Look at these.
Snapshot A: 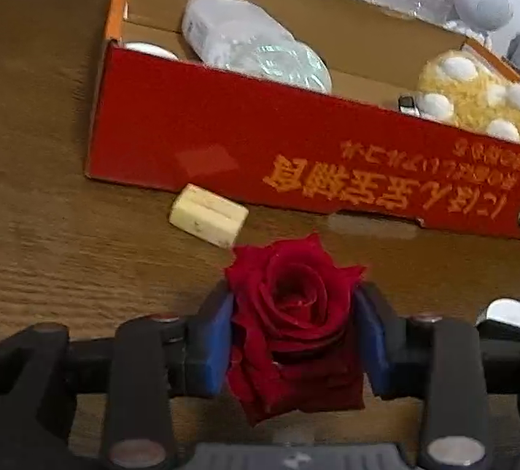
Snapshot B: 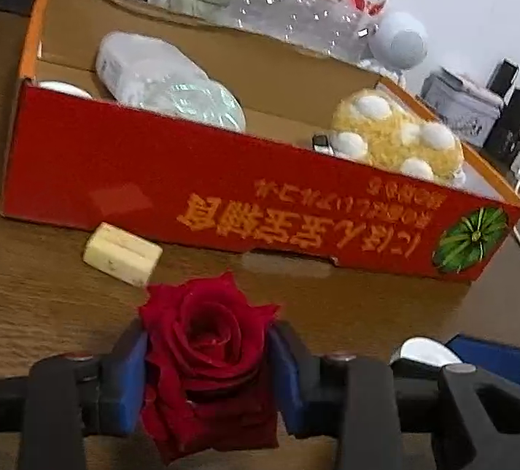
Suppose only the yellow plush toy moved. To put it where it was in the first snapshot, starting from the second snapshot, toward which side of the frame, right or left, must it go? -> right
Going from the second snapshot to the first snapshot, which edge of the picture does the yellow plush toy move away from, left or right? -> left
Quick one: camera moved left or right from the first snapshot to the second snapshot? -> right
